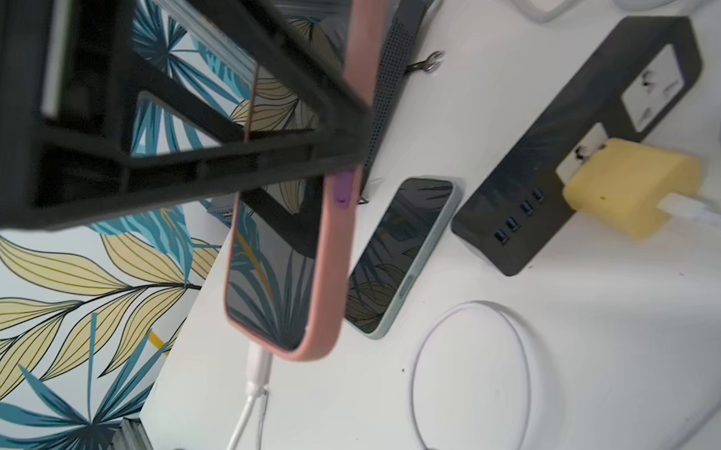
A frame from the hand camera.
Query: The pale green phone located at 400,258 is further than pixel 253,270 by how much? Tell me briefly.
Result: By about 21.5 centimetres.
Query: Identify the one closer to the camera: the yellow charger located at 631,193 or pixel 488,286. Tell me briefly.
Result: The yellow charger located at 631,193, I think.
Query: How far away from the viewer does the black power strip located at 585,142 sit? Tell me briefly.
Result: Roughly 24.5 centimetres.
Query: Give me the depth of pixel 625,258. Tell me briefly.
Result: I'd say 23.6 centimetres.
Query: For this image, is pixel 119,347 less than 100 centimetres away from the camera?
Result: yes
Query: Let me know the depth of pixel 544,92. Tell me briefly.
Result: It's roughly 34.6 centimetres from the lens.
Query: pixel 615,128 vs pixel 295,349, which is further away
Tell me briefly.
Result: Pixel 615,128 is farther.
